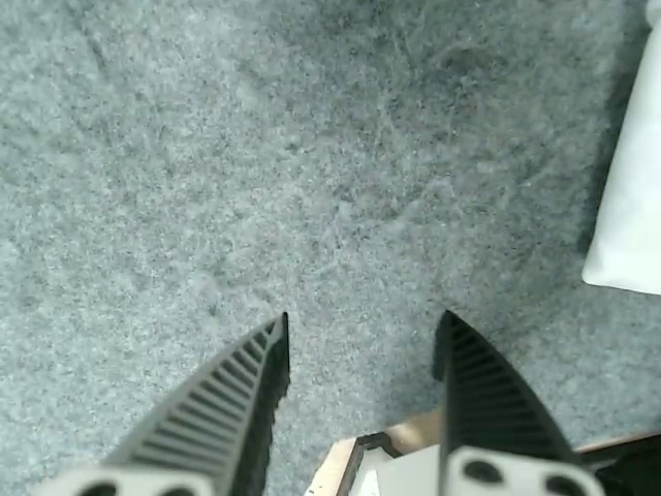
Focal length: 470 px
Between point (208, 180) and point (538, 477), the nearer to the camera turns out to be point (538, 477).
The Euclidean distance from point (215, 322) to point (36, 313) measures 8 cm.
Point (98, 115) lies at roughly 18 cm from the camera.
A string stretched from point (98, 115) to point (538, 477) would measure 18 cm.
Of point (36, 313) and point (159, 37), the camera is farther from point (36, 313).
